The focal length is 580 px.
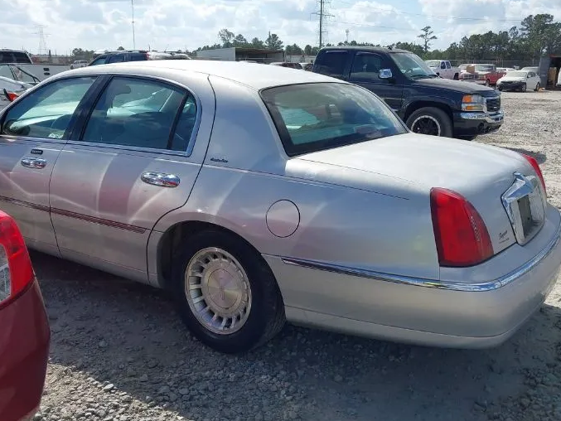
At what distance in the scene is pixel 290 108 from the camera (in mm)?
3409

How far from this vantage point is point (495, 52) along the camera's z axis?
210 ft

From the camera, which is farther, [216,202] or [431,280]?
[216,202]

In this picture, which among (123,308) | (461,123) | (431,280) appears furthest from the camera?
(461,123)

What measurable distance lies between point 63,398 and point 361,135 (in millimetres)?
2233

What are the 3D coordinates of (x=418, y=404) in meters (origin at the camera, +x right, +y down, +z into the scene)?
(0.69, 0.97, 2.91)

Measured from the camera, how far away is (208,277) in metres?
3.33

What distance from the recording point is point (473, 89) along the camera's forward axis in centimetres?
991

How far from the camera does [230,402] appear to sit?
2.93 m

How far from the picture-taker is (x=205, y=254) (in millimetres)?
3307

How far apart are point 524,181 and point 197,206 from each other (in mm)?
1784

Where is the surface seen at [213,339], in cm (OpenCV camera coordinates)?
(-38, 73, 335)

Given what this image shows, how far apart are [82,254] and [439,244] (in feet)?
7.95

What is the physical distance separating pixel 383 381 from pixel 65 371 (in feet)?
5.67

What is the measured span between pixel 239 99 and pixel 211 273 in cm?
101

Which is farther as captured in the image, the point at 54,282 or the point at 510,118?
the point at 510,118

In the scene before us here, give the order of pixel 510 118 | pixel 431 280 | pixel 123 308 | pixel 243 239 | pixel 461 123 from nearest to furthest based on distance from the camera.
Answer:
pixel 431 280 < pixel 243 239 < pixel 123 308 < pixel 461 123 < pixel 510 118

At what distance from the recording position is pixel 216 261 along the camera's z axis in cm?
327

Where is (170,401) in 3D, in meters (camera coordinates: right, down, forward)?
(-0.55, 0.95, 2.95)

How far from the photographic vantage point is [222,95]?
11.0ft

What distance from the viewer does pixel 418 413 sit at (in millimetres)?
2835

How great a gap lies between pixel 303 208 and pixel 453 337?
92 centimetres

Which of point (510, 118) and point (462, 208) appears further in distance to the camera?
point (510, 118)
